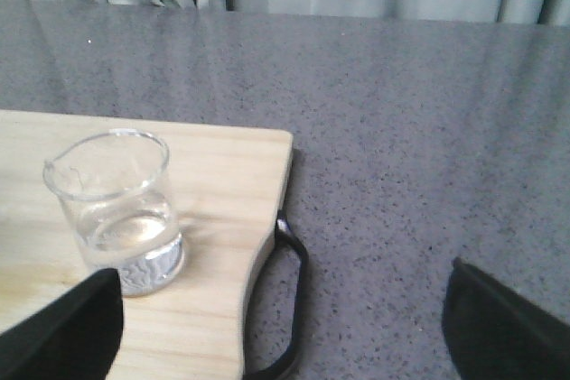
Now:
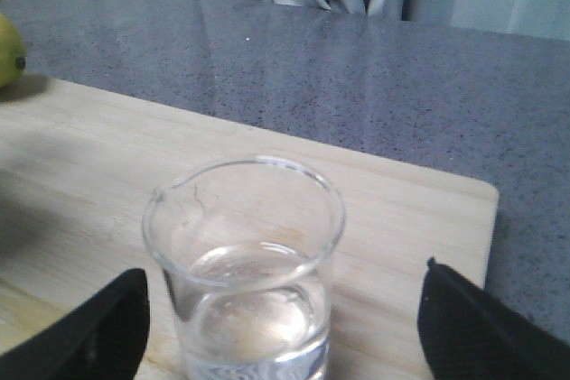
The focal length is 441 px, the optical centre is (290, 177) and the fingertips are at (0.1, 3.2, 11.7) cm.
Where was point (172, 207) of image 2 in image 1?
[61, 171]
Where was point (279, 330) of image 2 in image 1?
[147, 236]
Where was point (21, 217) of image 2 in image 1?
out of view
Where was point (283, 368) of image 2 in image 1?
[155, 259]
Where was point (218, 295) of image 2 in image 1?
[106, 225]
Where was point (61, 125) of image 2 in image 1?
out of view
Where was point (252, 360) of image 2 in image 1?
[133, 258]
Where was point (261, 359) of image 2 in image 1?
[138, 256]
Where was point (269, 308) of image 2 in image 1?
[139, 227]
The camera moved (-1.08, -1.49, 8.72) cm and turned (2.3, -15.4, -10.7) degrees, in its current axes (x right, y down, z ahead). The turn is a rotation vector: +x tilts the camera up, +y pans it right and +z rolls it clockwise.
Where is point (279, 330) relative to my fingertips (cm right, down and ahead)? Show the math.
Same point in image 1: (147, 236)
Lens distortion: small
Without the rotation = (147, 236) rotated by (-2.3, 15.4, 10.7) degrees = (260, 235)
Disparity in y = 235 - 330 = -95 px
Pixels from centre = 235 - 177 = 58 px
Depth = (focal length · move down - pixels from centre · move ahead) / disparity = (441 · (-1.49) - 58 · 8.72) / (-95) = (-657.09 - 505.76) / (-95) = -1162.85 / (-95) = 12.2 cm
Right of the camera = (x - centre x) · depth / focal length = (279 - 290) · 12.2 / 441 = -0.3 cm
Down from the camera = (y - centre y) · depth / focal length = (330 - 177) · 12.2 / 441 = 4.2 cm
Offset = (right, down, depth) - fingertips = (-0.3, 4.2, 12.2) - (0.1, 3.2, 11.7) = (-0.4, 1.0, 0.5) cm
If I closed now, would that point be between the fingertips? maybe
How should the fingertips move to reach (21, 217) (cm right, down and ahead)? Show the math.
Same point in image 1: out of view, so can't triangulate
Depth ≈ 19.7 cm
Right of the camera = (x - centre x) · depth / focal length = (21 - 290) · 19.7 / 441 = -12.0 cm
Down from the camera = (y - centre y) · depth / focal length = (217 - 177) · 19.7 / 441 = 1.8 cm
Offset = (right, down, depth) - fingertips = (-12.0, 1.8, 19.7) - (0.1, 3.2, 11.7) = (-12.1, -1.4, 8.0) cm
If I closed now, would that point be between the fingertips? no
